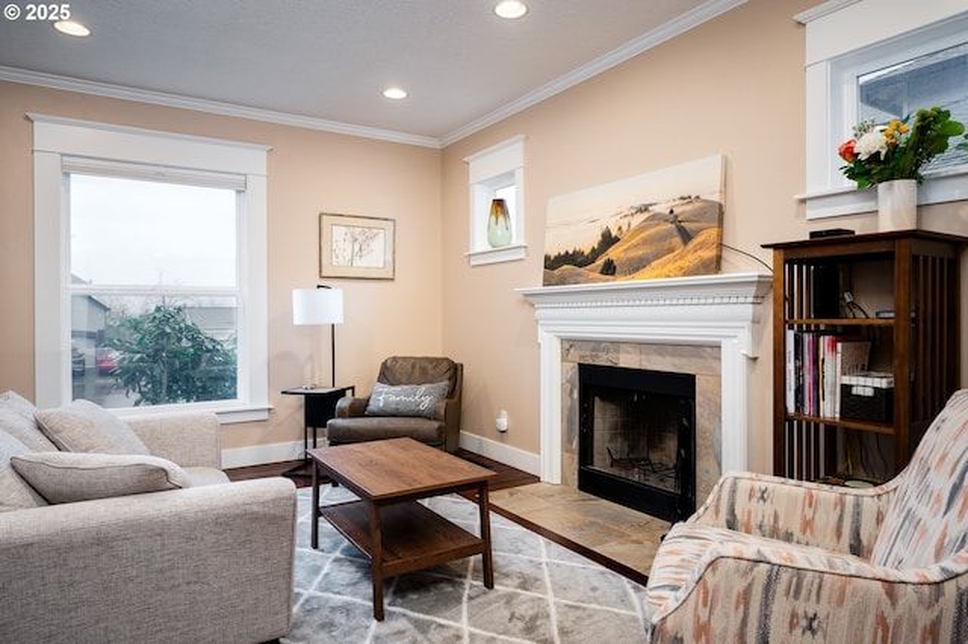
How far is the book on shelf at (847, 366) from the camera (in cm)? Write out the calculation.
Edge pixels: (843, 341), (839, 418)
Real span ≈ 28.8 cm
Span in pixels = sqrt((843 - 839)^2 + (418 - 341)^2) = 77 px
Focal length ≈ 600 px
Distance from the camera = focal length * real span / span in pixels = 600 * 28.8 / 77 = 224.4 cm
